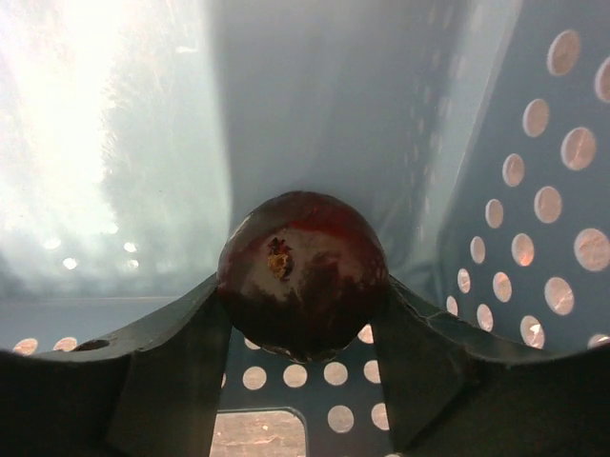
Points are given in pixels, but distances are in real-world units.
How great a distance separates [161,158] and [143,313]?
0.240 feet

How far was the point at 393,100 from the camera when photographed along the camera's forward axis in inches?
4.30

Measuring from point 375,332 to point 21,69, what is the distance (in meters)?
0.132

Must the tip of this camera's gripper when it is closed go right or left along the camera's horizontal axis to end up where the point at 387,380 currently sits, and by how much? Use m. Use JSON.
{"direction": "right", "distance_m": 0.027}

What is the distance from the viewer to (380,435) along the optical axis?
132 millimetres

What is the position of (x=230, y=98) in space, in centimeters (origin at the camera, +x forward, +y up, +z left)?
(10.6, 3.8, 2.1)

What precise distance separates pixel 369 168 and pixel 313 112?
2.7cm

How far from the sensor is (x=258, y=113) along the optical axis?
109 mm

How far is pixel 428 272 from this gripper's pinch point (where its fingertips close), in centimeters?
5.4

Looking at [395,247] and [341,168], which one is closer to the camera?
[341,168]

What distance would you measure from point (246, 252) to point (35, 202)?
7.6cm

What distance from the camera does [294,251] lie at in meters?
0.106

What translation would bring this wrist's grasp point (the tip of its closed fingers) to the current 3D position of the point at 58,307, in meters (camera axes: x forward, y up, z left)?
(0.005, -0.016, 0.102)

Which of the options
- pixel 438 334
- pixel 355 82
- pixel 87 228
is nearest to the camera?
pixel 438 334

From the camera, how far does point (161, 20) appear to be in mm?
93

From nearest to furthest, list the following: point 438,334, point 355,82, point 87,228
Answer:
point 438,334, point 355,82, point 87,228

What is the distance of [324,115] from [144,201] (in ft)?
0.221

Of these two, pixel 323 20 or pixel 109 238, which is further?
pixel 109 238

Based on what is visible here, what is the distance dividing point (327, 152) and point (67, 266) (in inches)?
4.32

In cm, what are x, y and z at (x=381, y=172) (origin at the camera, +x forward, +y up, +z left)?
(12.5, 1.9, -2.6)

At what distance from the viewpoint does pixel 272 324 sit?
111 millimetres

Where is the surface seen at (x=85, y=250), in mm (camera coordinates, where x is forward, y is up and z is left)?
(139, -8, 83)

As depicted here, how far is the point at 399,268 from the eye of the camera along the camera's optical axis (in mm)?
155

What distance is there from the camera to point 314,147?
117mm

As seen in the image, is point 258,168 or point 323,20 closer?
point 323,20

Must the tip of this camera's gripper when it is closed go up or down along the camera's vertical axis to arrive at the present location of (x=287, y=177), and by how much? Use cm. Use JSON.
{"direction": "up", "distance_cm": 3.4}

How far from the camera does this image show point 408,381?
92mm
